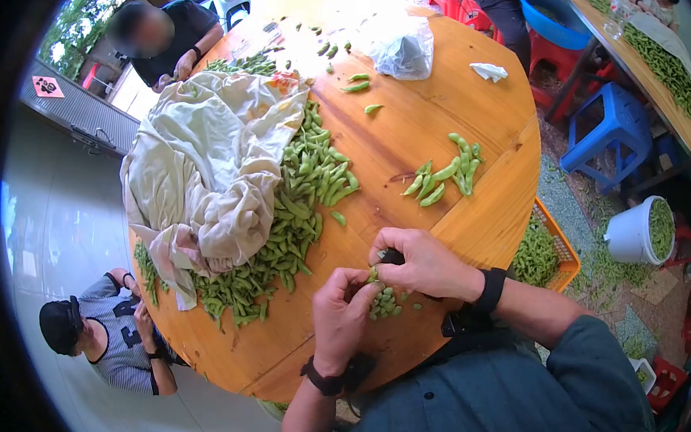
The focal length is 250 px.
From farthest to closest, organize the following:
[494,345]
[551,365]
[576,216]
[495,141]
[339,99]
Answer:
1. [576,216]
2. [339,99]
3. [495,141]
4. [494,345]
5. [551,365]

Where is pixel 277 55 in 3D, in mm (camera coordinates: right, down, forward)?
(-194, -423, 538)

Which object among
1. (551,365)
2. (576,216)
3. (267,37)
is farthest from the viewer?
(576,216)

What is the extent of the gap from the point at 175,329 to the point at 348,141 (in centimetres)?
61.5

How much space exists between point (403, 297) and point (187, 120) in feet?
1.568

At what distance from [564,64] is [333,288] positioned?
4.599 ft

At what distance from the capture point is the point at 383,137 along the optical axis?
0.383 metres

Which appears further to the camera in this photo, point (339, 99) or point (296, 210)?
point (339, 99)

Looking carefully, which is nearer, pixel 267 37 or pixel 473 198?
pixel 473 198

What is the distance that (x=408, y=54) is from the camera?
1.094ft

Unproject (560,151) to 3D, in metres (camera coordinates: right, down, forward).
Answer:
(1.110, -0.340, 0.881)

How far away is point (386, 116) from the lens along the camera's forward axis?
1.280ft

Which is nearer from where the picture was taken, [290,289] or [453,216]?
[453,216]

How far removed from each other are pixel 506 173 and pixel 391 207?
0.187 m

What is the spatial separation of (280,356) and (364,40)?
65.3 centimetres

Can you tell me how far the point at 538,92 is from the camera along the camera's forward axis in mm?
977

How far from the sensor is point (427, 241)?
0.861 feet

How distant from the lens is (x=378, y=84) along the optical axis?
40.9 centimetres

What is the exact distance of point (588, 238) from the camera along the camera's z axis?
0.782 m

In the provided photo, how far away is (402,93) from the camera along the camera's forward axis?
0.392 metres

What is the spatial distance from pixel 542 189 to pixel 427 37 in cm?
96.5

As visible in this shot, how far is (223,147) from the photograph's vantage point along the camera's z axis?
0.379 meters

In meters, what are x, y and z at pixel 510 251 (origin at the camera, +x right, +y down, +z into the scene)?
(0.234, 0.053, 0.291)
